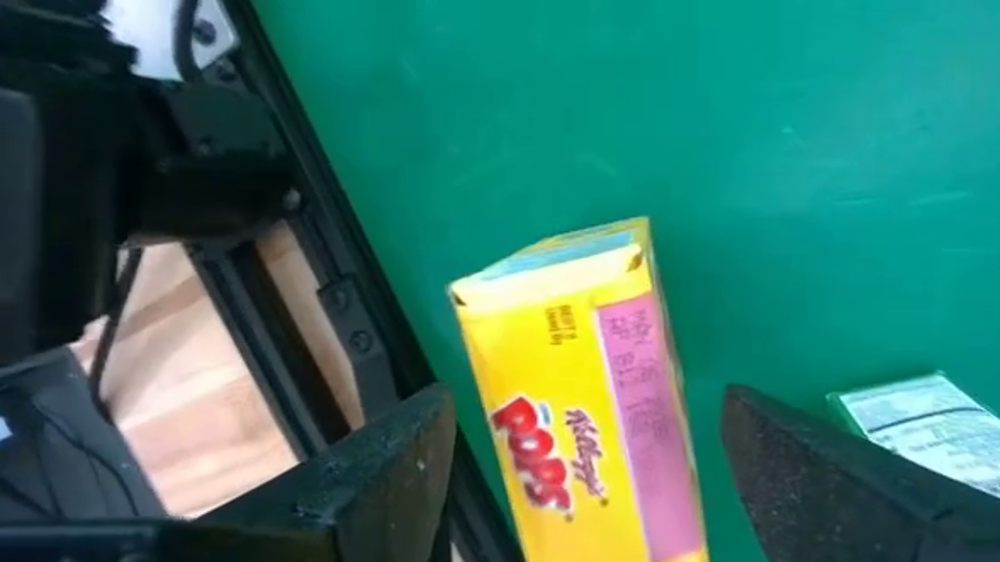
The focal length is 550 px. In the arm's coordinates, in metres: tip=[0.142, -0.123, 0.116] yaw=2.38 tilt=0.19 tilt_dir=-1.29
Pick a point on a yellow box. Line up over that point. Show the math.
Yellow box: at (584, 408)
Spot straight below the gripper: (595, 381)
Gap right in the picture ~ -0.002 m
Gap up in the picture ~ -0.007 m
Picture right, in the arm's axes = (cos(yaw), sin(yaw)) = (cos(2.38), sin(2.38)) = (-0.724, 0.690)
Picture up, in the arm's axes = (-sin(yaw), cos(yaw)) = (-0.690, -0.724)
Move = gap right * picture right + gap up * picture up = -0.002 * (-0.724, 0.690) + (-0.007) * (-0.690, -0.724) = (0.006, 0.004) m
Target = tip + move = (0.142, -0.123) + (0.006, 0.004) = (0.148, -0.119) m
Length of the move = sqrt(0.006**2 + 0.004**2) = 0.007 m
Lined up already (within 0.02 m)? 0.007 < 0.02, so yes
